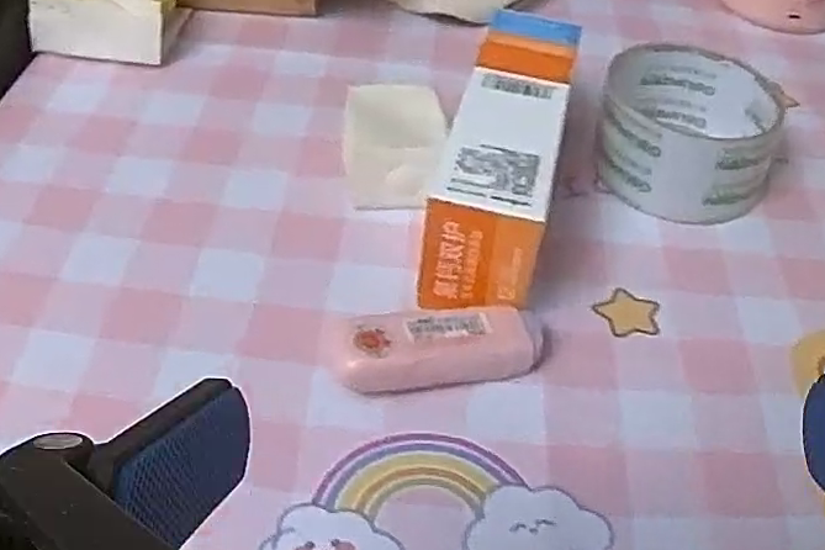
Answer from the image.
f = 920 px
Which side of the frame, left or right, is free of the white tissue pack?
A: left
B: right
B
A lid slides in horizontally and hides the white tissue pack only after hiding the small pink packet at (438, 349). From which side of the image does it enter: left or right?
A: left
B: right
B
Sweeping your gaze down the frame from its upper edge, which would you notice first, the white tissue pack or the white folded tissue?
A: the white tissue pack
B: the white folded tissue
A
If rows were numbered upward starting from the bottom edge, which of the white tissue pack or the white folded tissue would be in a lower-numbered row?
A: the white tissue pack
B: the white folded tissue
B
